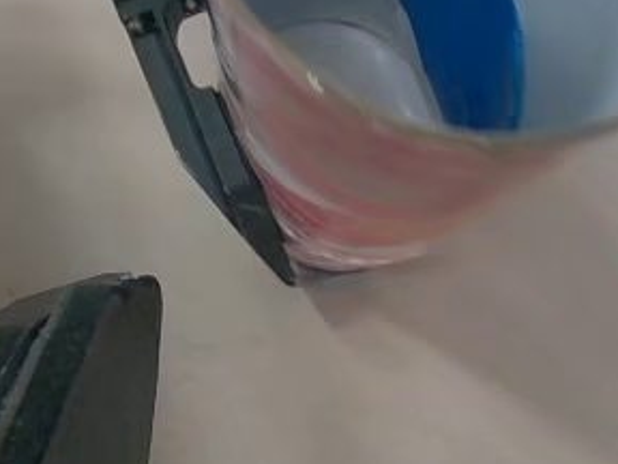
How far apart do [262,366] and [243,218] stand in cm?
3.5

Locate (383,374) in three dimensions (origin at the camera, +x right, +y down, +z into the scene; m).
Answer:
(0.017, 0.033, 0.193)

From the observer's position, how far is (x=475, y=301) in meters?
0.21

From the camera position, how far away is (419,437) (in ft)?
0.59

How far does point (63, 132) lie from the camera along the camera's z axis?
27.2 cm

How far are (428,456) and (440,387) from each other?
1.8cm

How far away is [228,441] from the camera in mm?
182

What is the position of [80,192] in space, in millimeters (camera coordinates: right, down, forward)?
(-66, -12, 249)

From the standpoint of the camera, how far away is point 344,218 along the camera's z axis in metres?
0.16

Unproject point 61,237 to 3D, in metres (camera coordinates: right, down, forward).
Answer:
(-0.068, 0.001, 0.235)

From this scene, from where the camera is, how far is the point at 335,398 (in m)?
0.19

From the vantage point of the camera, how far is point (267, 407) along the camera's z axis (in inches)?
7.42

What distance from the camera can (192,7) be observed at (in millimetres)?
197

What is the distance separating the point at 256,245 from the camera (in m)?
0.21
